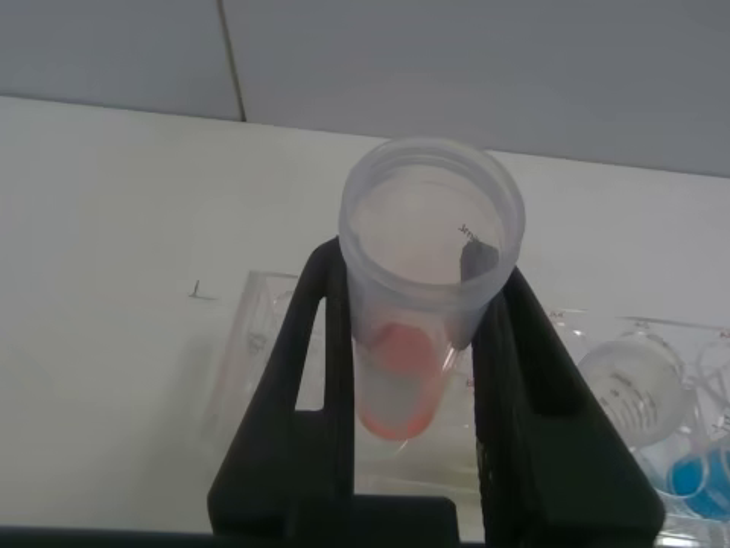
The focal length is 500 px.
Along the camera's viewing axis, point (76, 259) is 303 mm out.
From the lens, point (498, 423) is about 86 mm away.
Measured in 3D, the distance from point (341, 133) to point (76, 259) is 199 mm.
